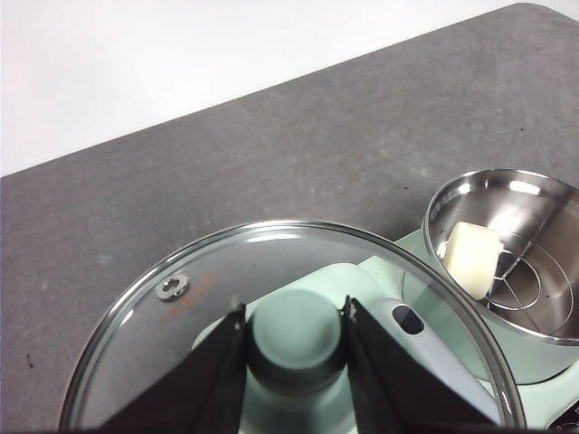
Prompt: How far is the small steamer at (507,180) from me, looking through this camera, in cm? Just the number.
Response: 35.8

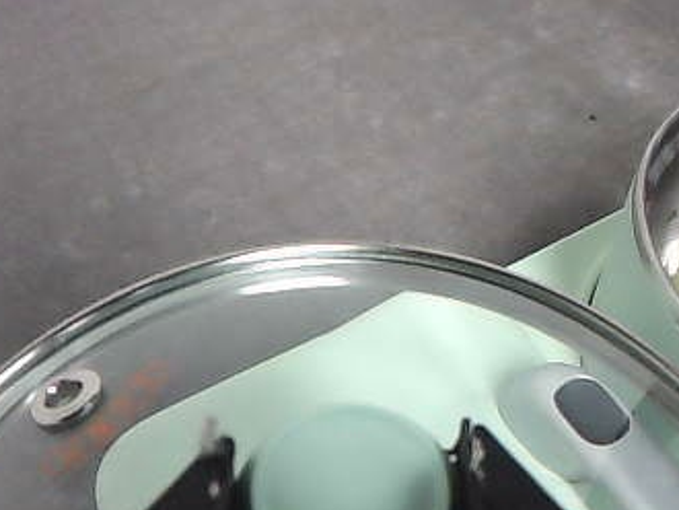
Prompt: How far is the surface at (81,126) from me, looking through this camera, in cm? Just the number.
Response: 51.6

